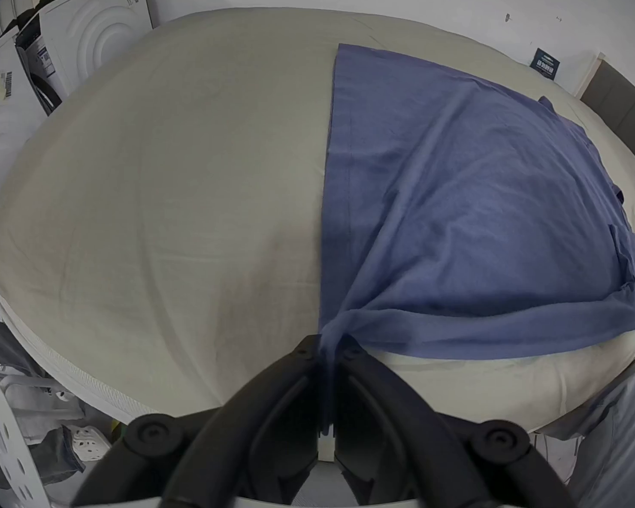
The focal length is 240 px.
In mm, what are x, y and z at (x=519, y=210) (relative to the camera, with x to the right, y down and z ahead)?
(191, -38, 175)

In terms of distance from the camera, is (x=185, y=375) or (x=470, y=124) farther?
(x=470, y=124)

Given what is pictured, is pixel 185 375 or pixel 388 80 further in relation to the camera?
pixel 388 80

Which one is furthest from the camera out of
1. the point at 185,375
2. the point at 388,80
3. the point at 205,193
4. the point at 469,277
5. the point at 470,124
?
the point at 388,80

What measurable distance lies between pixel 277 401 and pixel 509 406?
170mm

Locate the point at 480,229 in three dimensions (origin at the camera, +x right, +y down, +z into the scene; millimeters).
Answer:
(120, -16, 153)

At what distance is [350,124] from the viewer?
0.22 meters

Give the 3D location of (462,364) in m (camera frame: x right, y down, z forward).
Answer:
(0.093, 0.075, 0.131)

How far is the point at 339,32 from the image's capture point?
0.38m

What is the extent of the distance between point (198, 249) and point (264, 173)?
0.08 meters

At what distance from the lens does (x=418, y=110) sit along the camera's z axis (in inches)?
9.52

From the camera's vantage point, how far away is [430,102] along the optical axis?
0.25 m

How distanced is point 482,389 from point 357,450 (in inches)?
4.29

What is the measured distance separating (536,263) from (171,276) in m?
0.29

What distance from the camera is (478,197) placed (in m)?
0.18

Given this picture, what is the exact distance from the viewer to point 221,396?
0.12m

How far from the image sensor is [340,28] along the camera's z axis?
402mm

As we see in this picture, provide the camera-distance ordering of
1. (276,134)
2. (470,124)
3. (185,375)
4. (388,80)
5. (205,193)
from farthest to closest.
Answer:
(388,80), (470,124), (276,134), (205,193), (185,375)

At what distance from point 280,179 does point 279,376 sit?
0.15 meters

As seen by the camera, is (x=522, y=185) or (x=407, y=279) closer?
(x=407, y=279)

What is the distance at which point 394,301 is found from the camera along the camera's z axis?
0.467 feet

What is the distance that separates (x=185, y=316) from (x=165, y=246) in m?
0.06

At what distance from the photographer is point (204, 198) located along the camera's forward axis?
179 millimetres
